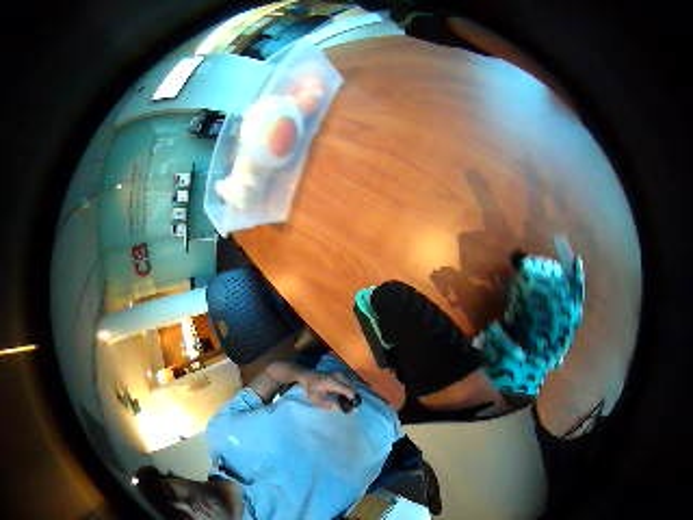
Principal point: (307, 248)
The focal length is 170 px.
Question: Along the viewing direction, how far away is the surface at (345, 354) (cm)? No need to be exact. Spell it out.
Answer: twenty-one centimetres

